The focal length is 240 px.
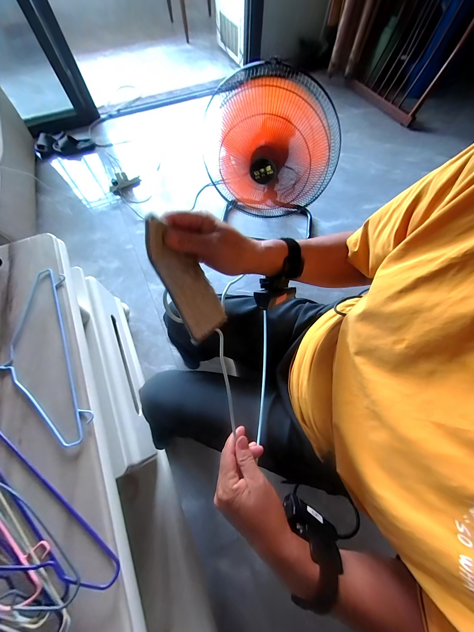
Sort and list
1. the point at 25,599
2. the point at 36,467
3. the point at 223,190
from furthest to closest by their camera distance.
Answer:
the point at 223,190 → the point at 36,467 → the point at 25,599

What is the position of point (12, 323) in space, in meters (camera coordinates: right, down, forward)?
(-0.487, 0.017, 0.510)

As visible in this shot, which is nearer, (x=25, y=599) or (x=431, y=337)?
(x=431, y=337)

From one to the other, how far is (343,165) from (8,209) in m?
1.91

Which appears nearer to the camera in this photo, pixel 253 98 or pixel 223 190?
pixel 253 98

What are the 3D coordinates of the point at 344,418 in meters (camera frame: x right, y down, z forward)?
(0.128, 0.122, 0.280)

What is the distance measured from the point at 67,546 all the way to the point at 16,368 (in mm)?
320

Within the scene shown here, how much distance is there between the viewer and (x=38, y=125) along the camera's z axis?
5.386 ft

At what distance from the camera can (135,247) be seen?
4.118ft

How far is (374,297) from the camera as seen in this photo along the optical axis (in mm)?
257

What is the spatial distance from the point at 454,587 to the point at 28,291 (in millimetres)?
788

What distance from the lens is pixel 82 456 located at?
1.348ft

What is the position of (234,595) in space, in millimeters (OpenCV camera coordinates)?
(-7, 776, 654)

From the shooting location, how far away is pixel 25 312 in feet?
1.72

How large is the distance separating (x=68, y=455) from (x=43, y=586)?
160 mm

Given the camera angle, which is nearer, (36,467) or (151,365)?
(36,467)

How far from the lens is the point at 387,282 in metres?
0.25

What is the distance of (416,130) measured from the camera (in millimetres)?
1740

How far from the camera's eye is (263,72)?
2.490 feet

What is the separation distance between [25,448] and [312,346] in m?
0.53

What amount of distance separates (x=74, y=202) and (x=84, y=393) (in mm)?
1450

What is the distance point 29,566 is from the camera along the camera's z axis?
32.8 centimetres

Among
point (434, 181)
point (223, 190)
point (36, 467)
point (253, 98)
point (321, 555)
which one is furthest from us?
point (223, 190)
